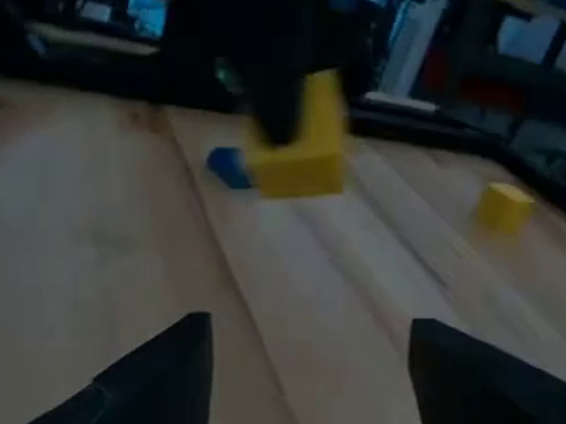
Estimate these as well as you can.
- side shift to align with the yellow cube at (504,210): Right by 0.186 metres
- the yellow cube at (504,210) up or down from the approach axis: Down
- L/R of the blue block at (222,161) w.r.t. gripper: Left
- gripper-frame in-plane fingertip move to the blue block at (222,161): Left by 0.043 metres / down by 0.034 metres
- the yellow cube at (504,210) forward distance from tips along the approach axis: 0.350 metres
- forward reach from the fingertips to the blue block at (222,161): 0.307 metres
